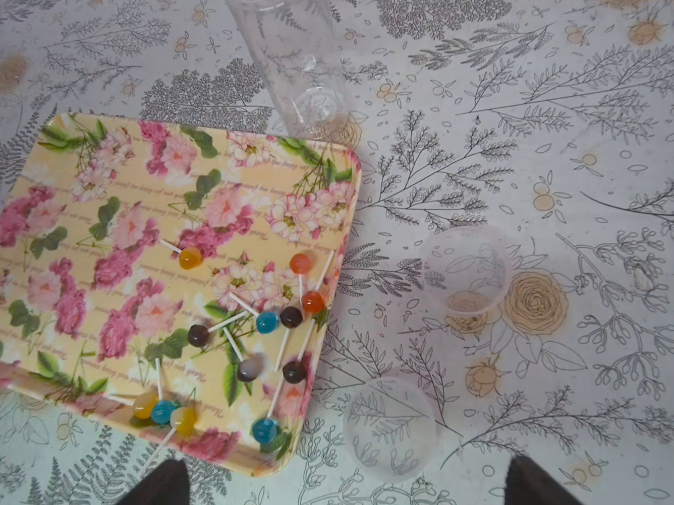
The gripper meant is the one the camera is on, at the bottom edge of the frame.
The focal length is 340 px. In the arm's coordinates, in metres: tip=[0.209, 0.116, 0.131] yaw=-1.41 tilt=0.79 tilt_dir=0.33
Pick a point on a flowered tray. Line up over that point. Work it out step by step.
Flowered tray: at (82, 301)
Going straight down, the gripper lands at: (378, 440)
Error right in the image ≈ -0.230 m
Error up in the image ≈ 0.090 m
Image right, in the arm's axes = (cos(yaw), sin(yaw)) = (cos(-1.41), sin(-1.41)) = (0.160, -0.987)
Image up, in the arm's axes = (-sin(yaw), cos(yaw)) = (0.987, 0.160)
Move = error right × image right + error up × image up = -0.230 × (0.160, -0.987) + 0.090 × (0.987, 0.160) = (0.052, 0.241) m
New position = tip + move = (0.209, 0.116) + (0.052, 0.241) = (0.261, 0.357) m
Length of the move = √(0.052² + 0.241²) = 0.247 m
Already lined up (within 0.02 m)? 0.247 ≥ 0.02, so no
